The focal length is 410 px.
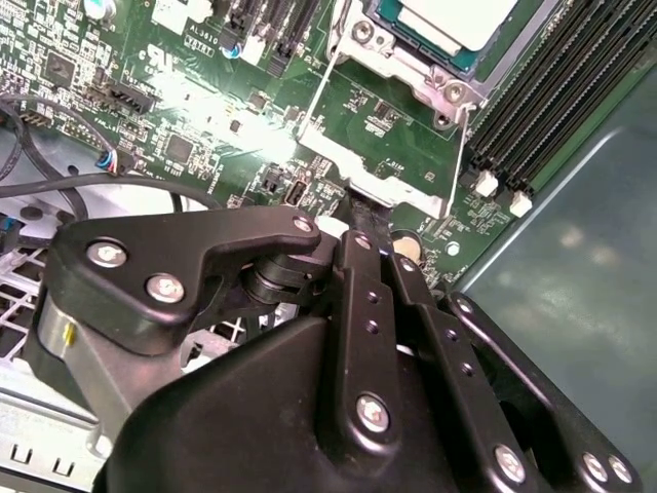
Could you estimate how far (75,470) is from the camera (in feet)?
0.62

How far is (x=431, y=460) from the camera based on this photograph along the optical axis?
68 mm

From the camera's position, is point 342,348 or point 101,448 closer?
point 342,348

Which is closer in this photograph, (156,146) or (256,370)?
(256,370)

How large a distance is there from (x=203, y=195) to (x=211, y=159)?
1.8cm

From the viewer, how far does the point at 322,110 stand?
0.18 meters

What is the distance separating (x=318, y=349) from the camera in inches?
3.18

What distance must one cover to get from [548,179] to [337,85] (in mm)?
111

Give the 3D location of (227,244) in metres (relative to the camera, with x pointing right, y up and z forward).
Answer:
(-0.022, 0.000, 0.091)

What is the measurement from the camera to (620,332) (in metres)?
0.23

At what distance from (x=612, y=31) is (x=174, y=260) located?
0.19 metres

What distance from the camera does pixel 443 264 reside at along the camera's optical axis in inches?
8.83

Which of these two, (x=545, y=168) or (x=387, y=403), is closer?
(x=387, y=403)

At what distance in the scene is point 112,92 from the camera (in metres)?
0.17

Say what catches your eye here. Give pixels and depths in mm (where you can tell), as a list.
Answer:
- socket [411, 67]: 168 mm
- open cover [390, 185]

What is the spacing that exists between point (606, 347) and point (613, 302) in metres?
0.04

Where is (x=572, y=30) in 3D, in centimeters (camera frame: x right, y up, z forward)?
(9.9, 8.7, 16.3)

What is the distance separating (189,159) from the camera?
7.76 inches
